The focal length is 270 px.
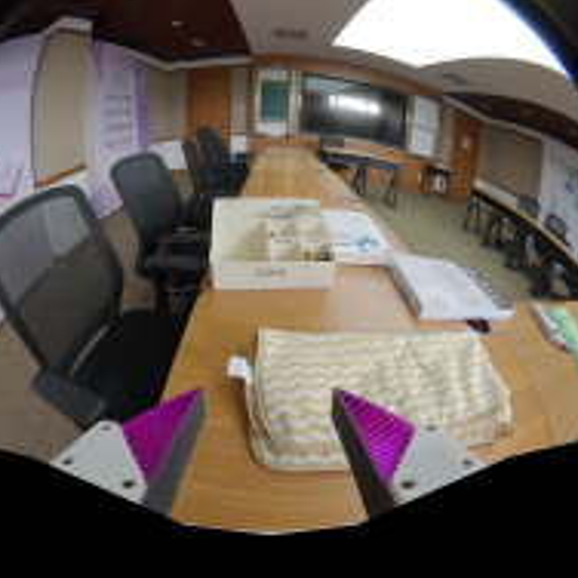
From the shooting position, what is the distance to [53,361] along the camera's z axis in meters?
0.49

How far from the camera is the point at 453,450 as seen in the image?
0.07 metres

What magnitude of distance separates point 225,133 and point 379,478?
583.2 cm

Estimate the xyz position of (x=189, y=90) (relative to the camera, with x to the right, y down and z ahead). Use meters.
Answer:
(-1.956, -4.087, 4.083)

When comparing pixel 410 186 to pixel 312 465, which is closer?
pixel 312 465

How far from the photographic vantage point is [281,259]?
1.577 ft

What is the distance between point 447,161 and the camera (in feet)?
16.66

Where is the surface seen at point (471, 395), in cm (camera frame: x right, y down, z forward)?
(23.9, 13.4, 26.5)

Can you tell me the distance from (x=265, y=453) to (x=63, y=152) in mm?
2708

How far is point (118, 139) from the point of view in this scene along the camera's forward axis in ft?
8.61

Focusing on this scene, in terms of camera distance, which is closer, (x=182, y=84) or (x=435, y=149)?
(x=182, y=84)

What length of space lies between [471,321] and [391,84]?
19.465 ft

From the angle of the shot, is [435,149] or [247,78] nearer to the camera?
[247,78]

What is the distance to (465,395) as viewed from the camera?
267 mm

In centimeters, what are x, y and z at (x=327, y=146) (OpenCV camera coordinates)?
(70.9, -250.2, 422.4)

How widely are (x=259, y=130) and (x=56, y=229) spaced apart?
16.861 ft

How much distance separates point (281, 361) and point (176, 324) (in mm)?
641

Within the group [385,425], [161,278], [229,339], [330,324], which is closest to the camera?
[385,425]

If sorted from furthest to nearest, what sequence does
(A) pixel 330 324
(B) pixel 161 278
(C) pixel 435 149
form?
1. (C) pixel 435 149
2. (B) pixel 161 278
3. (A) pixel 330 324

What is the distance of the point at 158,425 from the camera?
9.7 centimetres

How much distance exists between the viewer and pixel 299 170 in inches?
60.25

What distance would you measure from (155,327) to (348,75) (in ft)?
18.68

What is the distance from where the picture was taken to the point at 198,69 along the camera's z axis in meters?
3.81
